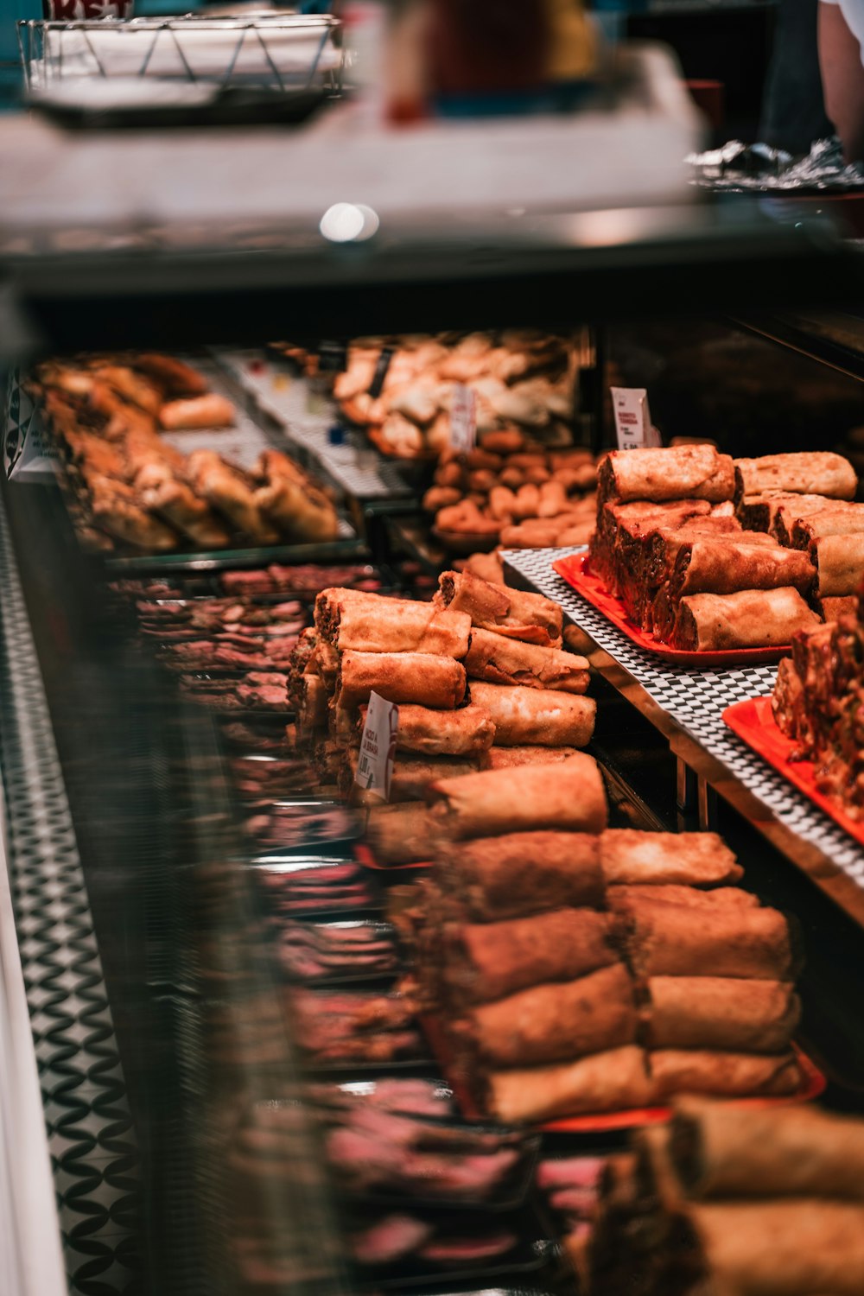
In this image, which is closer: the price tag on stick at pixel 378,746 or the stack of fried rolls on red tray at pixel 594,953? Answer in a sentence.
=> Between the price tag on stick at pixel 378,746 and the stack of fried rolls on red tray at pixel 594,953, the lens is nearest to the stack of fried rolls on red tray.
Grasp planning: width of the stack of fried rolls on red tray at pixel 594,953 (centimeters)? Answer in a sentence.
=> The real width of the stack of fried rolls on red tray at pixel 594,953 is roughly 20 cm.
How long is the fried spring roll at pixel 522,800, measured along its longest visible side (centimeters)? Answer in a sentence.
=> In the real world, the longest dimension of the fried spring roll at pixel 522,800 is about 12 cm.
